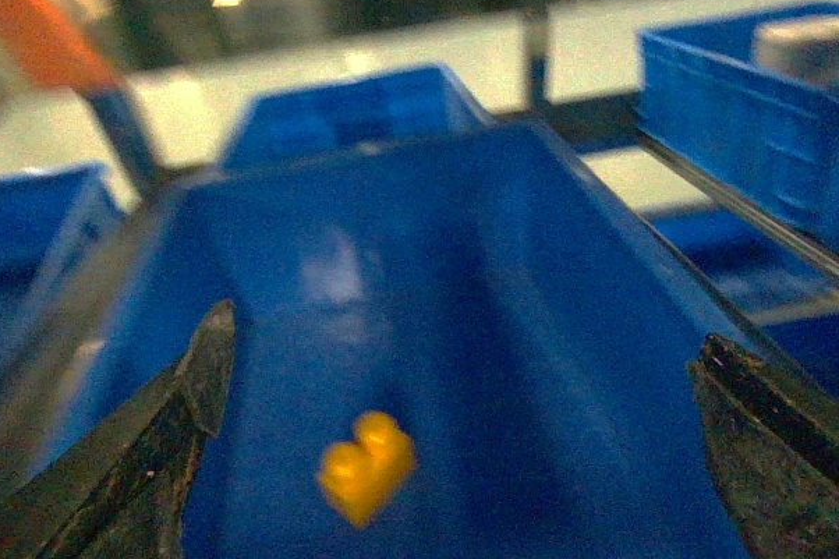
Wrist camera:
Q1. What is the forward (approach-axis) distance from the jaw tips to the yellow block? Tell me briefly.
A1. 6.8in from the fingertips.

Q2. left/right + up/down from the tool axis to the yellow block
Tell me briefly.
A2. 1.4in to the left and 10.1in down, roughly.

